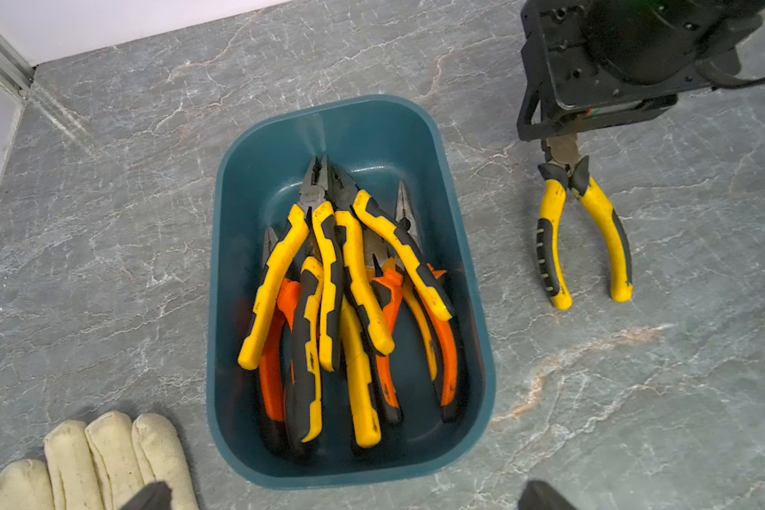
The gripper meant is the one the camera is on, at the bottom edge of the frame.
the dark teal storage box located at (x=375, y=134) depth (from camera): 315 millimetres
finger-to-pliers located at (x=566, y=174) gap: 234 millimetres
lateral move to align with the dark teal storage box located at (x=375, y=134): 32 millimetres right
